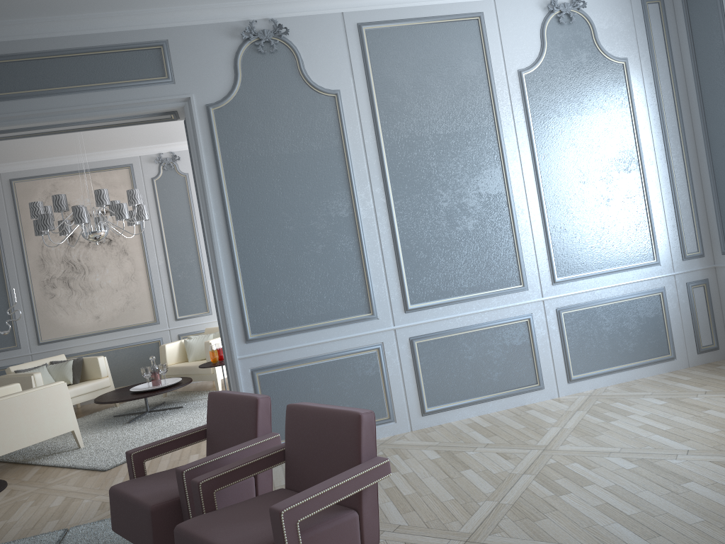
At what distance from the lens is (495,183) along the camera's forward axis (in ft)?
13.5

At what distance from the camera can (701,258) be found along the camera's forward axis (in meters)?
4.41

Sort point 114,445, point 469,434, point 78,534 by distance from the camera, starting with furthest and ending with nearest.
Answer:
point 114,445
point 469,434
point 78,534

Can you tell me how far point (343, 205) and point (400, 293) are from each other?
0.66 meters

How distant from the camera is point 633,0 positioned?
4.34 metres

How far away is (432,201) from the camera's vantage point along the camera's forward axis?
4012 mm

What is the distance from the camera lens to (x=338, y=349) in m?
3.87

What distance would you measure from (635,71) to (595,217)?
1061 mm

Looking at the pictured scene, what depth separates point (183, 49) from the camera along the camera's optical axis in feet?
12.2

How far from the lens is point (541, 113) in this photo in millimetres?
4180

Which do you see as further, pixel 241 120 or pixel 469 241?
pixel 469 241

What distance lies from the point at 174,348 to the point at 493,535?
15.9ft

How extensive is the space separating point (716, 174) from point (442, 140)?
1.92m

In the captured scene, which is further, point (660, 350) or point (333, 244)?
point (660, 350)

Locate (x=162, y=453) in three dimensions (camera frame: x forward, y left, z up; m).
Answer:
(2.83, 0.90, -0.87)

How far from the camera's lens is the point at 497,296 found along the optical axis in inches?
161

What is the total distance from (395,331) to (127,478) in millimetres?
1928

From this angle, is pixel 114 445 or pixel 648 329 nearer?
pixel 648 329

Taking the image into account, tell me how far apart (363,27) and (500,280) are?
1831 millimetres

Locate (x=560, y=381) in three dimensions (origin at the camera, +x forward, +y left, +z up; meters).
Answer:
(4.17, -1.31, -0.80)

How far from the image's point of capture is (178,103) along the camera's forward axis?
3.72 m

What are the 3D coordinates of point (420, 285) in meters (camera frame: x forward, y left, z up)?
(3.98, -0.37, -0.15)

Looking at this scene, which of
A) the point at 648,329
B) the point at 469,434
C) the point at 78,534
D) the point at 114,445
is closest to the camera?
the point at 78,534
